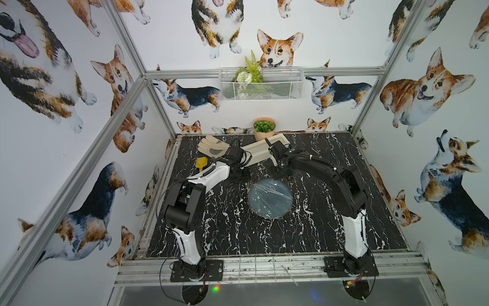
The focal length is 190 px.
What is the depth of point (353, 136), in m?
1.268
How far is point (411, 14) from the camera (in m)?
0.774
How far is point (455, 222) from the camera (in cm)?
65.3
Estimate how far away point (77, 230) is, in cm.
57.7
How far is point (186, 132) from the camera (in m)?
1.263
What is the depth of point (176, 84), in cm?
100.4
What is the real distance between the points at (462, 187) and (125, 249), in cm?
128.6
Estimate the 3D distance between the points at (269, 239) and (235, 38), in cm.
89.7
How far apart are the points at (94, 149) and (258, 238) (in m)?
0.700
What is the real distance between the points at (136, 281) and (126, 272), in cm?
6.6
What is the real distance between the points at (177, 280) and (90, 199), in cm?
43.3
